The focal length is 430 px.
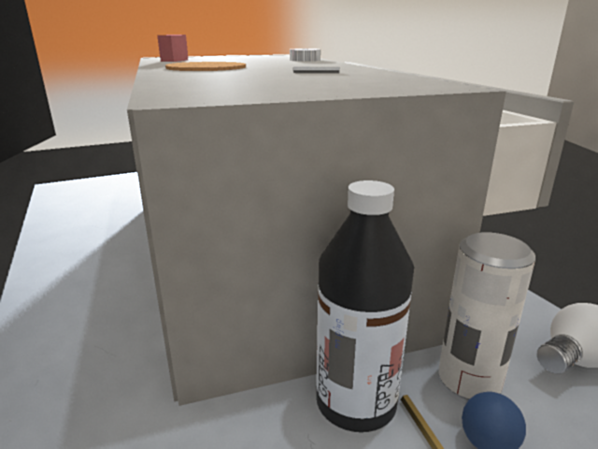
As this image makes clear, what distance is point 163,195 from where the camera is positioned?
0.28m

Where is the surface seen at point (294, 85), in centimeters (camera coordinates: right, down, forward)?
(-0.4, -11.8, 37.1)

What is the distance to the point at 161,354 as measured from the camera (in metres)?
0.41

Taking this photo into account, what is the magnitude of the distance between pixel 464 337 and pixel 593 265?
229.9cm

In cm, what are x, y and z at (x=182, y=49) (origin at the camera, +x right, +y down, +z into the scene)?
(-17.2, -25.9, 64.2)

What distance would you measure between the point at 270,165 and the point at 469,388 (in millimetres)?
242

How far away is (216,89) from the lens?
0.35 meters

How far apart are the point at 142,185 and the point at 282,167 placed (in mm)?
94

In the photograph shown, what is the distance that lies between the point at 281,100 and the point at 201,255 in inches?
4.80

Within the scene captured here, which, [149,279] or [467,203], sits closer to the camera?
[467,203]

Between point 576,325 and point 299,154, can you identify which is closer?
point 299,154

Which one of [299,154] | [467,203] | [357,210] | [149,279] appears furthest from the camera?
[149,279]

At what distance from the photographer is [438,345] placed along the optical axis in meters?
0.42

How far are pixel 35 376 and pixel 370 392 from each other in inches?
11.67

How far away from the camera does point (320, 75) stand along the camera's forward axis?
44.9cm

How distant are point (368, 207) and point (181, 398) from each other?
0.728 feet

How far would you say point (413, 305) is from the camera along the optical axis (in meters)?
0.39

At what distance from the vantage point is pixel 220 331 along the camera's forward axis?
342 millimetres

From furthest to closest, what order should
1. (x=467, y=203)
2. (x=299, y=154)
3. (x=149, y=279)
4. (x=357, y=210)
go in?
(x=149, y=279), (x=467, y=203), (x=299, y=154), (x=357, y=210)

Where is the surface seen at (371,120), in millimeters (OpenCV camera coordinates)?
(51, -74, 309)

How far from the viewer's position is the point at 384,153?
32.3cm

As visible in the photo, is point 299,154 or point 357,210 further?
point 299,154

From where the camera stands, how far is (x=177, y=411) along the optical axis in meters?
0.35
